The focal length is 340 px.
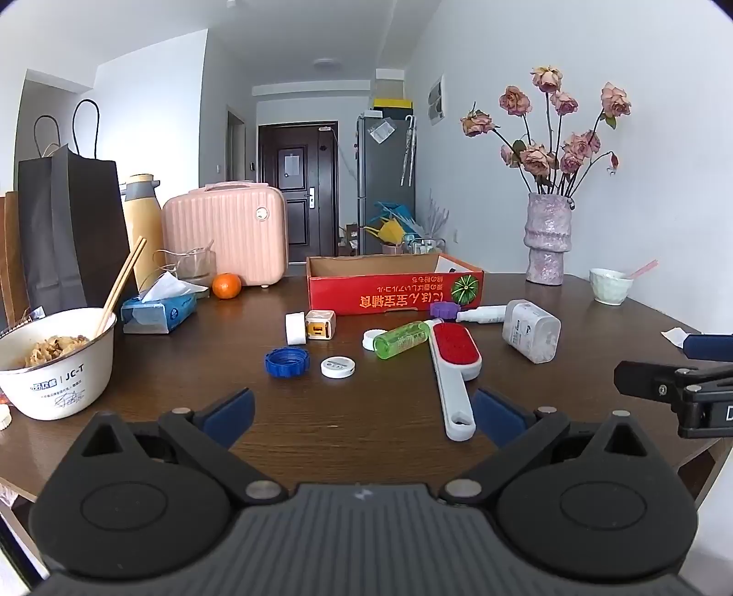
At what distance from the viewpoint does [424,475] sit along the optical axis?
0.242 meters

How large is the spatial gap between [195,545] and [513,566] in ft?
0.161

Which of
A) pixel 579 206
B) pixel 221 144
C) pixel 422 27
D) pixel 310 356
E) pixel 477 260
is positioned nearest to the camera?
pixel 310 356

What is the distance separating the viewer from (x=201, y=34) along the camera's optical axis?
2.133 metres

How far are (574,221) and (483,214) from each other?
812 mm

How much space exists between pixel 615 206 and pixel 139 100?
141.01 inches

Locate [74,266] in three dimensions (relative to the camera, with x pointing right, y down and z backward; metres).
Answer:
(-0.406, -0.055, -0.350)

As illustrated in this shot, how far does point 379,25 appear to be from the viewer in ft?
7.882

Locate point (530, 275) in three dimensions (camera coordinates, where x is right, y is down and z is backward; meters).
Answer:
(0.451, -0.081, -0.857)

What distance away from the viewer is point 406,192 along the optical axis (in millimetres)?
3242

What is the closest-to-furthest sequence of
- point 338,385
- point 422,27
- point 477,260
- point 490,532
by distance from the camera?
point 490,532, point 338,385, point 477,260, point 422,27

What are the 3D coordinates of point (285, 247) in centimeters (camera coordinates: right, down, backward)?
(-18.5, -13.6, -78.0)

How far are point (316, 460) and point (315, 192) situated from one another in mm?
4913

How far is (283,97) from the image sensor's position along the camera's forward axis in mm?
4237

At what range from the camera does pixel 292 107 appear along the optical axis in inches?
170.26

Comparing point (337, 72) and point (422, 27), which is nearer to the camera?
point (422, 27)

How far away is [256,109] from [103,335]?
16.796 feet

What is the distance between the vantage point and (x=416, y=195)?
3239 mm

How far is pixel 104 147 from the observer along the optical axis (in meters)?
2.341

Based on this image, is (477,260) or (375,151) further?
(375,151)

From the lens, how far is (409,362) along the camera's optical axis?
0.429 meters

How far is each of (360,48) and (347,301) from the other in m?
3.646

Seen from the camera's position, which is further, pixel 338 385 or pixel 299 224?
pixel 299 224
